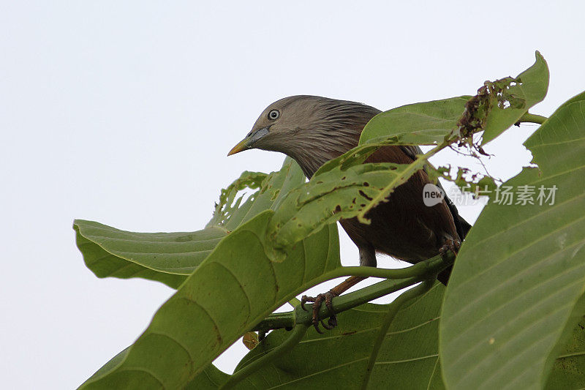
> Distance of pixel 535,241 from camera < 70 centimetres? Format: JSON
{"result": true}
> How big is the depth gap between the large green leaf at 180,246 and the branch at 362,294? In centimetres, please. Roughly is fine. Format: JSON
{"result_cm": 5}
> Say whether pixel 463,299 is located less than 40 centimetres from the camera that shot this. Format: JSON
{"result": true}
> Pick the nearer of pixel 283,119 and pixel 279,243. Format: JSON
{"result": "pixel 279,243"}
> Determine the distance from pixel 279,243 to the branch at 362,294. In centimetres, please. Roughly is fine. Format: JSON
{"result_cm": 6}
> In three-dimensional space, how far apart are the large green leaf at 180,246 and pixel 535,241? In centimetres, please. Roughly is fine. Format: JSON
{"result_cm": 16}
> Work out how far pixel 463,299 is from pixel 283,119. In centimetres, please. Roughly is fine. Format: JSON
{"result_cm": 29}
